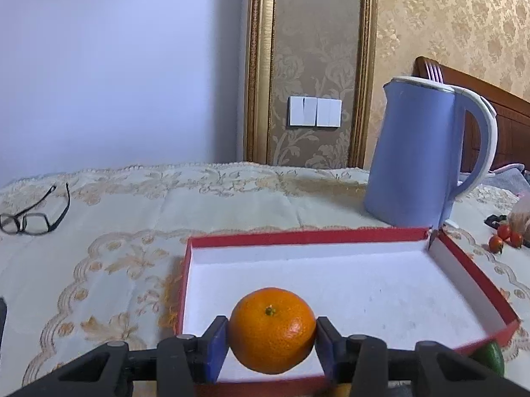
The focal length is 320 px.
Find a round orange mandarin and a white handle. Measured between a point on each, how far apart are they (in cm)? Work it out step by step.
Round orange mandarin: at (272, 336), depth: about 12.9 cm
White handle: at (488, 138), depth: about 35.7 cm
Difference in the image plane: about 36.2 cm
Depth difference = 35.7 - 12.9 = 22.8 cm
Straight-line distance = sqrt(difference in the image plane^2 + depth difference^2) = sqrt(36.2^2 + 22.8^2) = 42.8 cm
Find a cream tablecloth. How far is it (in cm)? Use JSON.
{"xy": [240, 206], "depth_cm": 50.1}
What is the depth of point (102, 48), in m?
0.709
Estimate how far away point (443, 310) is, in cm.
30.6
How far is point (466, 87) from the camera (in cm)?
100.6
